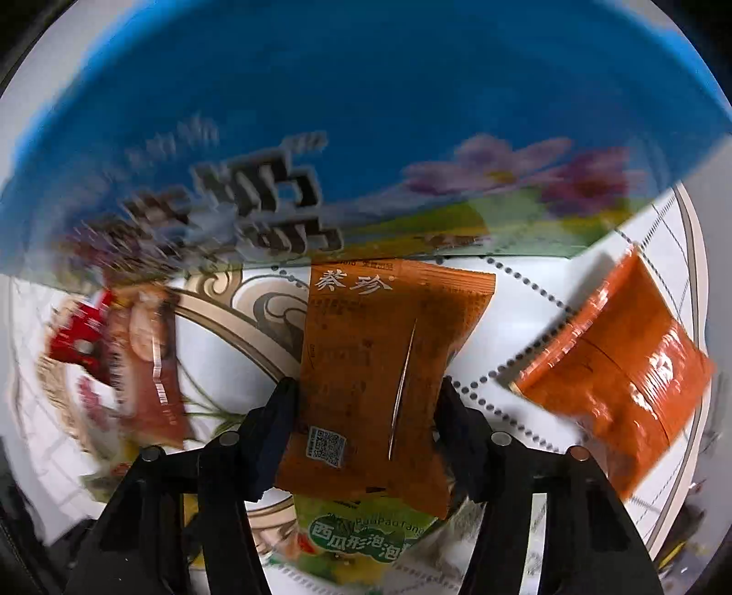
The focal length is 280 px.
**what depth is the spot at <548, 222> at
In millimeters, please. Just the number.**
75

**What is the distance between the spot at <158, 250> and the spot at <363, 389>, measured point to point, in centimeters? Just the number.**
9.8

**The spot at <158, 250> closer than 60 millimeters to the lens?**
Nope

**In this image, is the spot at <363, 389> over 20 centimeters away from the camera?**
Nope

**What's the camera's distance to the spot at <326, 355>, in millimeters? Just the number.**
111

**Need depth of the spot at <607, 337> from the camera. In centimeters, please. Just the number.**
7.9

